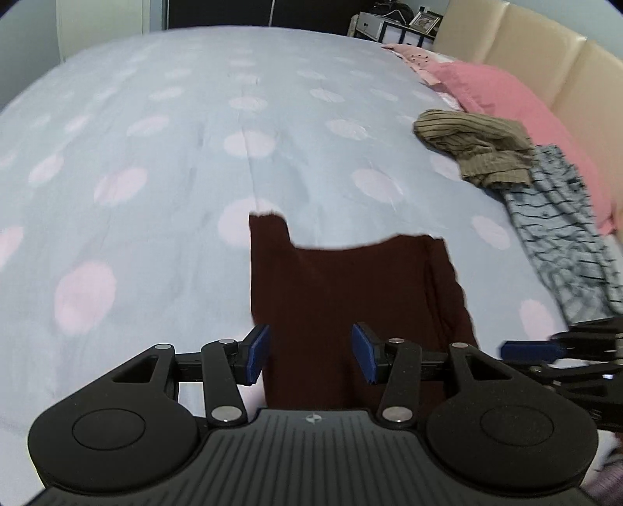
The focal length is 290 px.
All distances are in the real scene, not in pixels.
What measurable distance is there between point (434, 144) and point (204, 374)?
53.7 centimetres

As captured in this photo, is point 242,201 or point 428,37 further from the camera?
point 428,37

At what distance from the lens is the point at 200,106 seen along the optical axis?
0.43 meters

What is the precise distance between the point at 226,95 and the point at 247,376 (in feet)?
1.75

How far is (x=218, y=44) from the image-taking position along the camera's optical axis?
0.73m

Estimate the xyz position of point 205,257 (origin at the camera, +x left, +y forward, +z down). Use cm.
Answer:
(10.0, 25.5, -0.4)

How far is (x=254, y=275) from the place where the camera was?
9.50 inches

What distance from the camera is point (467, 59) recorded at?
103.5 cm

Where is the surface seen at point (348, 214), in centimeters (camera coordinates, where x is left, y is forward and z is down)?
(-4.0, 32.6, -5.4)

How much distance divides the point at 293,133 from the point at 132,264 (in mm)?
300

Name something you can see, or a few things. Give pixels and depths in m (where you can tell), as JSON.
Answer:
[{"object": "dark side table", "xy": [389, 28], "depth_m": 1.215}, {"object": "cream padded headboard", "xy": [537, 46]}, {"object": "pink pillow", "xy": [502, 90], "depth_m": 0.625}, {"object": "bed sheet", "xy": [155, 129], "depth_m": 0.368}]

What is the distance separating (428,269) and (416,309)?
4.9cm

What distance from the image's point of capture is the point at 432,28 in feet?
3.99

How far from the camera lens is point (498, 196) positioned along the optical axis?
17.10 inches

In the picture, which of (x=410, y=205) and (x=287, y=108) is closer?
(x=410, y=205)

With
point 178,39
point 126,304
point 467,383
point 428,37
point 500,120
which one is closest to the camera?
point 467,383

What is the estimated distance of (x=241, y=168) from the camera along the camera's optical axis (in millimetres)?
340

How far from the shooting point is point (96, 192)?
10.80 inches
